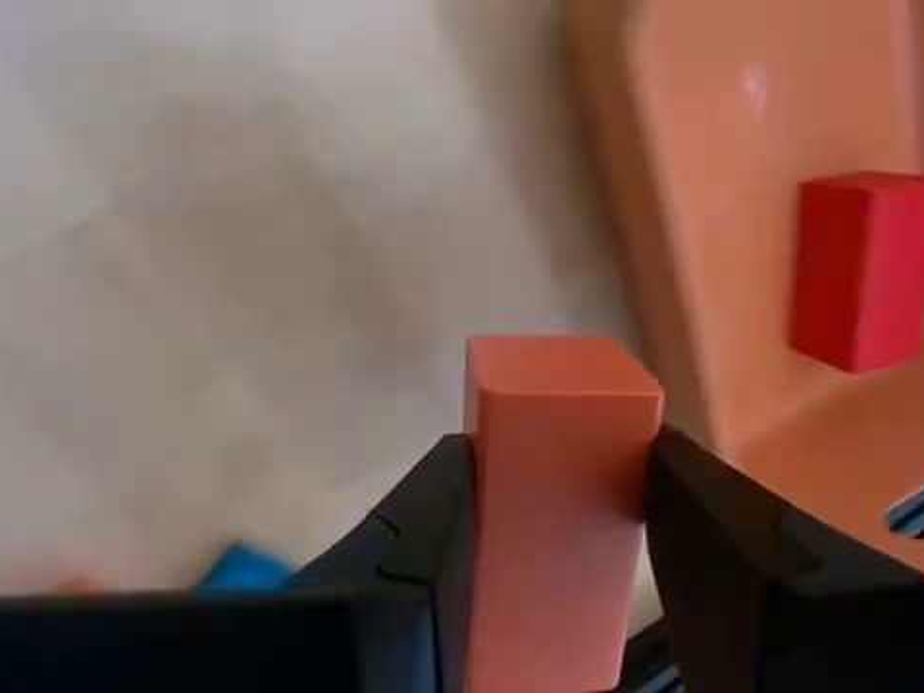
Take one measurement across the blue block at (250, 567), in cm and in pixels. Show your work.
True size ≈ 2.2 cm
Edges: (214, 567), (291, 567)
Size in pixels = 291 − 214 = 77 px
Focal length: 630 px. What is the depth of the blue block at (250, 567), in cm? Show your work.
Distance from the camera = focal length × true size ÷ size in pixels = 630 × 2.2 ÷ 77 = 18.0 cm
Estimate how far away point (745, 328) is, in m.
0.220
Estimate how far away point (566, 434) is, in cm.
9.3
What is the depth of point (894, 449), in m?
0.222
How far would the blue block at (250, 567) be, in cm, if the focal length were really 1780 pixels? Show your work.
Distance from the camera = focal length × true size ÷ size in pixels = 1780 × 2.2 ÷ 77 = 50.9 cm
